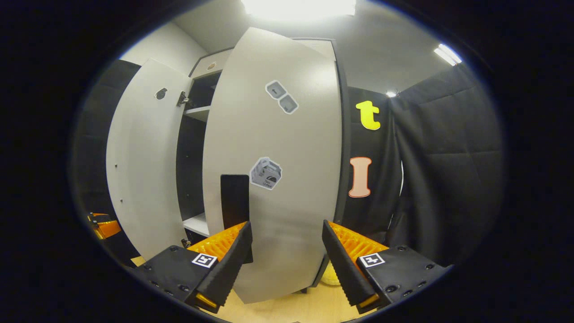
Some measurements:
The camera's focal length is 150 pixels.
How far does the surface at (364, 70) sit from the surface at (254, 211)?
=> 1699 mm
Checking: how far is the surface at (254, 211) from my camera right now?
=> 257 mm
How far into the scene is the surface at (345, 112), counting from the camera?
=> 275 mm
